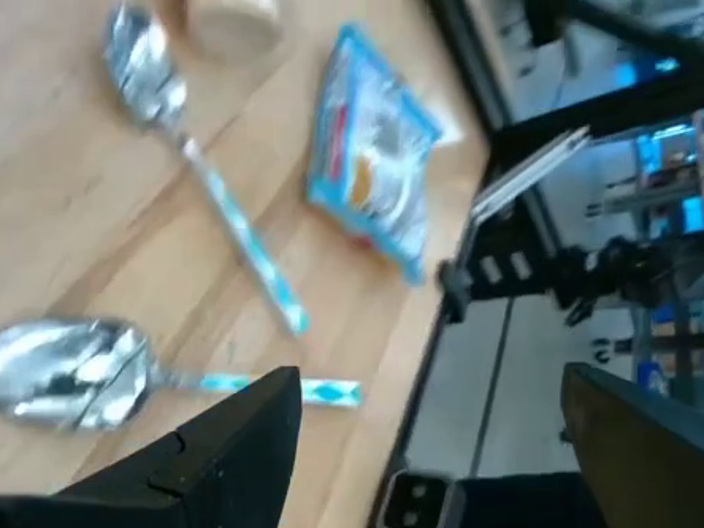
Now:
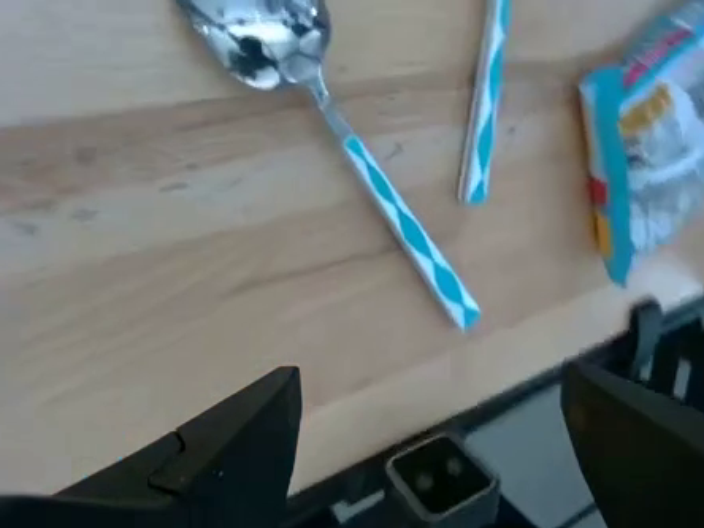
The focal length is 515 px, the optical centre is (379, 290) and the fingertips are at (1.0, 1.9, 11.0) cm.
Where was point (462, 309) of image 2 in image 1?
[348, 395]
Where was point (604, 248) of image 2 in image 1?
[394, 268]
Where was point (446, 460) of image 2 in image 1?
[411, 490]
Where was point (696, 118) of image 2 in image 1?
[393, 159]
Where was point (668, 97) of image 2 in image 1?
[368, 162]
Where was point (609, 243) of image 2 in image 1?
[396, 265]
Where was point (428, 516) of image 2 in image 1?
out of view
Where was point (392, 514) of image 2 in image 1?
out of view
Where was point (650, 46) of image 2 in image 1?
[331, 137]
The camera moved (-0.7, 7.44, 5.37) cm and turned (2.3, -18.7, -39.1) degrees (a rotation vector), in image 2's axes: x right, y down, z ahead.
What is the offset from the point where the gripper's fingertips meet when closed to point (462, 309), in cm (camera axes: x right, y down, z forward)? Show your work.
In image 1: (348, 395)
Lens distortion: small
With the camera's turn undone = (348, 395) rotated by (-2.3, 18.7, 39.1) degrees = (438, 429)
Shift in y = 429 - 309 = 120 px
Pixels from centre = 429 - 290 = 139 px
Depth = (focal length * move down - pixels from centre * move ahead) / shift = (515 * 7.44 - 139 * 5.37) / 120 = (3831.6 - 746.43) / 120 = 3085.17 / 120 = 25.7 cm
Right of the camera = (x - centre x) * depth / focal length = (462 - 379) * 25.7 / 515 = 4.1 cm
Down from the camera = (y - centre y) * depth / focal length = (309 - 290) * 25.7 / 515 = 0.9 cm
From the fingertips = (right, down, depth) - fingertips = (4.1, 0.9, 25.7) - (1.0, 1.9, 11.0) = (3.1, -1.0, 14.7) cm
Would the fingertips close on that exact spot? no
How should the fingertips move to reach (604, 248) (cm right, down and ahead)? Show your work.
In image 1: (394, 268)
Lens distortion: small
With the camera's turn undone = (394, 268) rotated by (-2.3, 18.7, 39.1) degrees = (561, 360)
Shift in y = 360 - 248 = 112 px
Pixels from centre = 360 - 290 = 70 px
Depth = (focal length * move down - pixels from centre * move ahead) / shift = (515 * 7.44 - 70 * 5.37) / 112 = (3831.6 - 375.9) / 112 = 3455.7 / 112 = 30.9 cm
Right of the camera = (x - centre x) * depth / focal length = (604 - 379) * 30.9 / 515 = 13.5 cm
Down from the camera = (y - centre y) * depth / focal length = (248 - 290) * 30.9 / 515 = -2.5 cm
From the fingertips = (right, down, depth) - fingertips = (13.5, -2.5, 30.9) - (1.0, 1.9, 11.0) = (12.5, -4.4, 19.9) cm
Would the fingertips close on that exact spot? no
